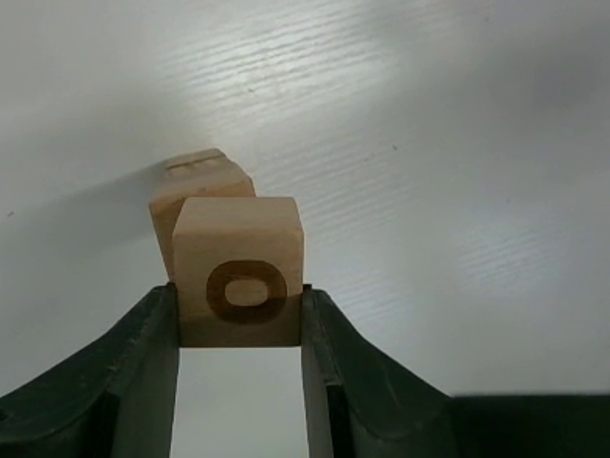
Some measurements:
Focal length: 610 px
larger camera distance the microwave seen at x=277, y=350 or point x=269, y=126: not found
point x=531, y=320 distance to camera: 15.9 inches
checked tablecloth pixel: not visible
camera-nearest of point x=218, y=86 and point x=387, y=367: point x=387, y=367
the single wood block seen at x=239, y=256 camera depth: 5.4 inches
